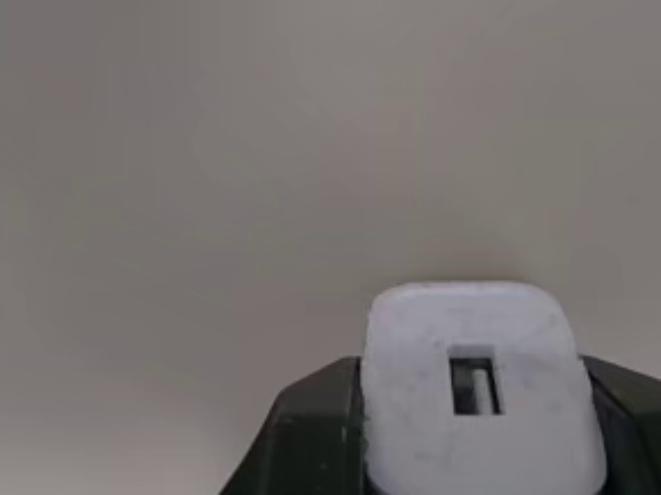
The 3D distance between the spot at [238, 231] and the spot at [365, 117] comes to 2.1 cm.
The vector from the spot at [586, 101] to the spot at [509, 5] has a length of 1.4 cm.
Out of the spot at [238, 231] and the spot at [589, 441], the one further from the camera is the spot at [238, 231].
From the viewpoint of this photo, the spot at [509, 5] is 9.2 cm away.
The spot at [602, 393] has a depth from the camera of 8.1 cm.
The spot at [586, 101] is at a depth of 9.7 cm.
